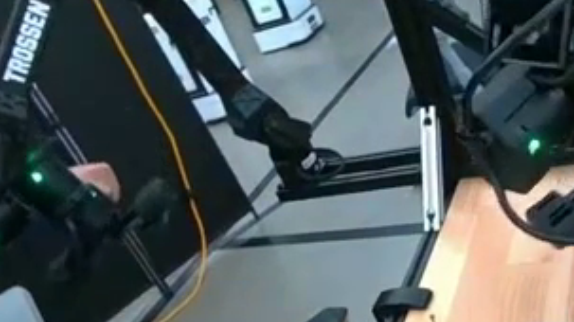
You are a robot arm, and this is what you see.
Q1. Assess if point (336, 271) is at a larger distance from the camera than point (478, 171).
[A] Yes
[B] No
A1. A

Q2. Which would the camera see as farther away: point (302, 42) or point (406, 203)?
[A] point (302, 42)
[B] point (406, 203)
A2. A

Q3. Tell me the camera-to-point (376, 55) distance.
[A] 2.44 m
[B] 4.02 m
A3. B

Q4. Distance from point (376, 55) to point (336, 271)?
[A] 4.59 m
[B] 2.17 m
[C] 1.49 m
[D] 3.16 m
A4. B

